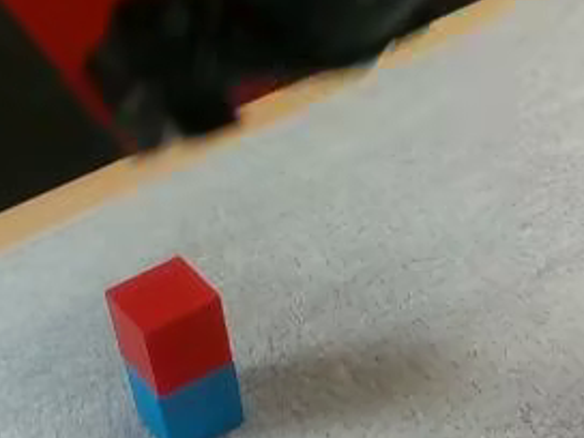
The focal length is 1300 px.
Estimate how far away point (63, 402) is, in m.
0.654
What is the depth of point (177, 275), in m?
0.593
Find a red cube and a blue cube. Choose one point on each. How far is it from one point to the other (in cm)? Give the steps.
Red cube: pixel (170, 320), depth ≈ 56.8 cm
Blue cube: pixel (192, 409), depth ≈ 60.1 cm
Offset across the image ≈ 4.3 cm
Depth offset = 60.1 - 56.8 = 3.3 cm
Straight-line distance = sqrt(offset across the image^2 + depth offset^2) = sqrt(4.3^2 + 3.3^2) = 5.4 cm
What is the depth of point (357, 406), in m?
0.621
